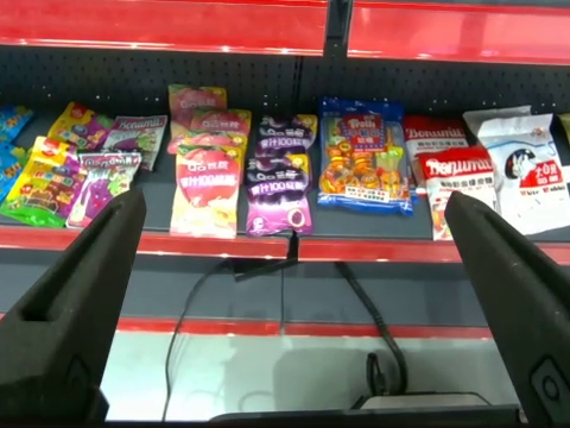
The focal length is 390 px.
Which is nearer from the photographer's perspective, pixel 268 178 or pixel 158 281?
pixel 268 178

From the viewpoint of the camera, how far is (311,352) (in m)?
1.038

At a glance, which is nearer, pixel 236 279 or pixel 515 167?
pixel 515 167

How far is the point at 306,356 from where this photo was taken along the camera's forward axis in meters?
1.033

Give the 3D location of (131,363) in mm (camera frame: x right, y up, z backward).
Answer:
(-403, -392, -990)

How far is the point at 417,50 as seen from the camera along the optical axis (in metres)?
0.313

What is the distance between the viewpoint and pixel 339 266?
3.427ft

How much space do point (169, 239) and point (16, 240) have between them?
27.6cm

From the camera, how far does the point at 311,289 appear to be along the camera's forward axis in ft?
3.351

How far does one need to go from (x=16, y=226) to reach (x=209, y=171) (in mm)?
337

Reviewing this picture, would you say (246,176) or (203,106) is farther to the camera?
(203,106)

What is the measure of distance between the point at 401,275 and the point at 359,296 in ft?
0.442

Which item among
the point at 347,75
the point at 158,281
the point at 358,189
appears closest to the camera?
the point at 358,189

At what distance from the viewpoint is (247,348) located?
1026 mm

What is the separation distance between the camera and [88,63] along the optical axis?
69.7 centimetres

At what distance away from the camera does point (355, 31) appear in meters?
0.303

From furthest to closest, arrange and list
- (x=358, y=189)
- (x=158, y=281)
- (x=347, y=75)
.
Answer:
(x=158, y=281) → (x=347, y=75) → (x=358, y=189)

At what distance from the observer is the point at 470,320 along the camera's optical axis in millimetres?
1009

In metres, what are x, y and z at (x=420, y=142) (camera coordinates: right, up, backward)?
(0.253, 0.133, -0.733)

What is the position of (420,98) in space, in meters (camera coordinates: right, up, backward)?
(0.264, 0.224, -0.764)

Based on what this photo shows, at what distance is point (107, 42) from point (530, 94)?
30.36 inches

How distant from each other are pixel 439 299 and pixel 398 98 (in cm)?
55.2

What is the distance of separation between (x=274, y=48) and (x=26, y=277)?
1.026 m
